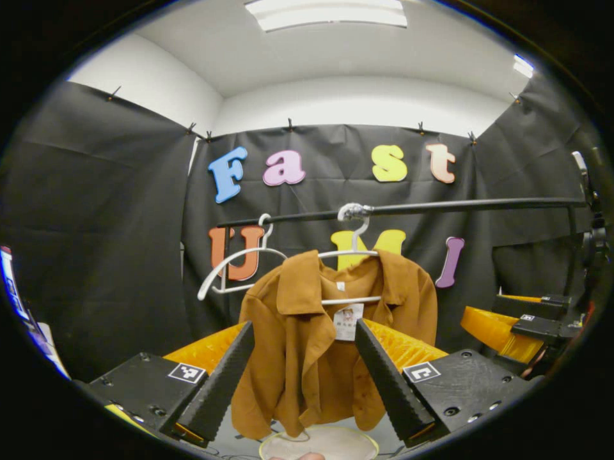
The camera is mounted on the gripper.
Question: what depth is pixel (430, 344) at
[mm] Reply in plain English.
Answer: The camera sees pixel (430, 344) at a depth of 270 mm.

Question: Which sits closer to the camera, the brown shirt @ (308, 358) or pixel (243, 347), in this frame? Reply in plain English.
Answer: Depth-wise, of the brown shirt @ (308, 358) and pixel (243, 347), the nearer is pixel (243, 347).

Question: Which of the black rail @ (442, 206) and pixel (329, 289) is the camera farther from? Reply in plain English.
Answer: Out of the black rail @ (442, 206) and pixel (329, 289), the one further from the camera is pixel (329, 289).

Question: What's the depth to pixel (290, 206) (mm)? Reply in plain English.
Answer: Pixel (290, 206) lies at roughly 898 mm from the camera.

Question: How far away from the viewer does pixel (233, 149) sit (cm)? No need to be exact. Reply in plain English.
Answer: The distance between the lens and pixel (233, 149) is 104 cm.

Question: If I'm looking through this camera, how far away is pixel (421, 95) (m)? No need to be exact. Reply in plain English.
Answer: In this image, the depth of pixel (421, 95) is roughly 1.30 m.

